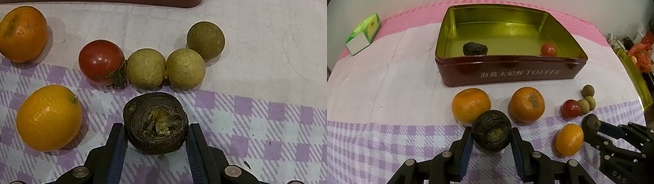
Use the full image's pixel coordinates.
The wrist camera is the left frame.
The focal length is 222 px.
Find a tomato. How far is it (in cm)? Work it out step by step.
Location: (101, 61)
Opposite edges: (101, 40), (101, 85)
Apparent size = 85 − 40 = 45 px
True size ≈ 2.6 cm
Distance = focal length × true size ÷ apparent size = 222 × 2.6 ÷ 45 = 12.8 cm
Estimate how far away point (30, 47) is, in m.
0.133
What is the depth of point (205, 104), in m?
0.133
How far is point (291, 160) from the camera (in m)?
0.116
